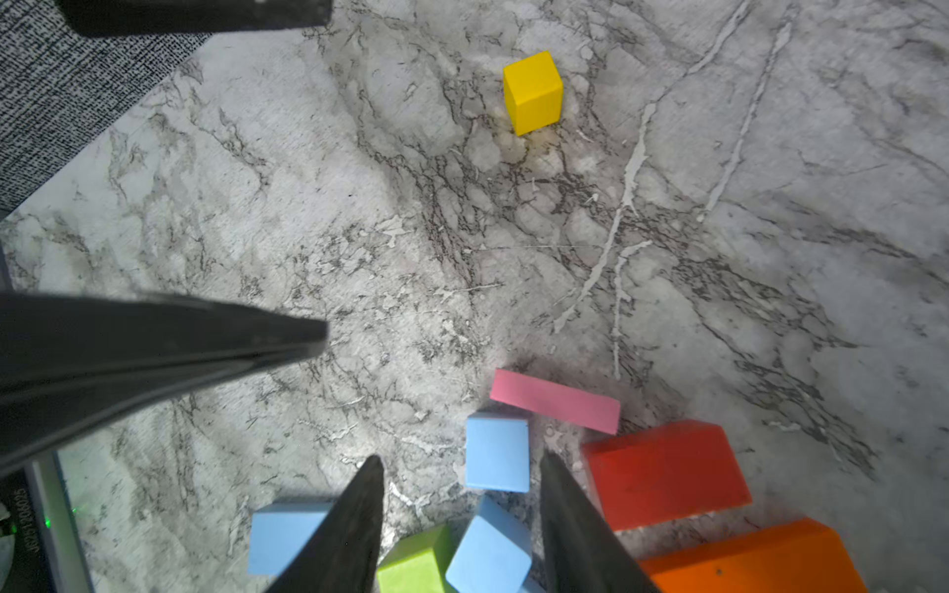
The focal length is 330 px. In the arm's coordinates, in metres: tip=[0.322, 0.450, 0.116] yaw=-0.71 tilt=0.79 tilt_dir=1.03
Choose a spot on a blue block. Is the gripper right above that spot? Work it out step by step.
Blue block: pixel (496, 449)
Going straight down, the gripper lands at: (488, 446)
Offset right in the picture: about 0.004 m
Offset up in the picture: about -0.002 m
Picture right, in the arm's axes = (cos(yaw), sin(yaw)) = (cos(-0.71), sin(-0.71)) = (0.758, -0.652)
Picture up, in the arm's axes = (-sin(yaw), cos(yaw)) = (0.652, 0.758)
Move = offset right * picture right + offset up * picture up = 0.004 * (0.758, -0.652) + (-0.002) * (0.652, 0.758) = (0.002, -0.004) m
Goal = tip + move = (0.322, 0.450) + (0.002, -0.004) = (0.324, 0.446) m
Distance to move = sqrt(0.002^2 + (-0.004)^2) = 0.004 m
Lined up (within 0.02 m)? 0.004 < 0.02, so yes
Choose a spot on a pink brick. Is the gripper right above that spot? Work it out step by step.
Pink brick: pixel (561, 402)
Going straight down, the gripper lands at: (488, 446)
Offset right in the picture: about 0.036 m
Offset up in the picture: about 0.019 m
Picture right, in the arm's axes = (cos(yaw), sin(yaw)) = (cos(-0.71), sin(-0.71)) = (0.758, -0.652)
Picture up, in the arm's axes = (-sin(yaw), cos(yaw)) = (0.652, 0.758)
Move = offset right * picture right + offset up * picture up = 0.036 * (0.758, -0.652) + 0.019 * (0.652, 0.758) = (0.040, -0.009) m
Goal = tip + move = (0.322, 0.450) + (0.040, -0.009) = (0.362, 0.441) m
Distance to move = sqrt(0.040^2 + (-0.009)^2) = 0.041 m
Lined up (within 0.02 m)? 0.041 >= 0.02, so no
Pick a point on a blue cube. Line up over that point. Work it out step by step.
Blue cube: pixel (284, 524)
Going straight down, the gripper lands at: (488, 446)
Offset right in the picture: about -0.116 m
Offset up in the picture: about -0.042 m
Picture right, in the arm's axes = (cos(yaw), sin(yaw)) = (cos(-0.71), sin(-0.71)) = (0.758, -0.652)
Picture up, in the arm's axes = (-sin(yaw), cos(yaw)) = (0.652, 0.758)
Move = offset right * picture right + offset up * picture up = -0.116 * (0.758, -0.652) + (-0.042) * (0.652, 0.758) = (-0.115, 0.044) m
Goal = tip + move = (0.322, 0.450) + (-0.115, 0.044) = (0.207, 0.494) m
Distance to move = sqrt((-0.115)^2 + 0.044^2) = 0.123 m
Lined up before moving (within 0.02 m)? 0.123 >= 0.02, so no
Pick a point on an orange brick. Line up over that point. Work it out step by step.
Orange brick: pixel (789, 559)
Going straight down, the gripper lands at: (488, 446)
Offset right in the picture: about 0.129 m
Offset up in the picture: about -0.041 m
Picture right, in the arm's axes = (cos(yaw), sin(yaw)) = (cos(-0.71), sin(-0.71)) = (0.758, -0.652)
Picture up, in the arm's axes = (-sin(yaw), cos(yaw)) = (0.652, 0.758)
Move = offset right * picture right + offset up * picture up = 0.129 * (0.758, -0.652) + (-0.041) * (0.652, 0.758) = (0.071, -0.115) m
Goal = tip + move = (0.322, 0.450) + (0.071, -0.115) = (0.393, 0.335) m
Distance to move = sqrt(0.071^2 + (-0.115)^2) = 0.135 m
Lined up before moving (within 0.02 m)? 0.135 >= 0.02, so no
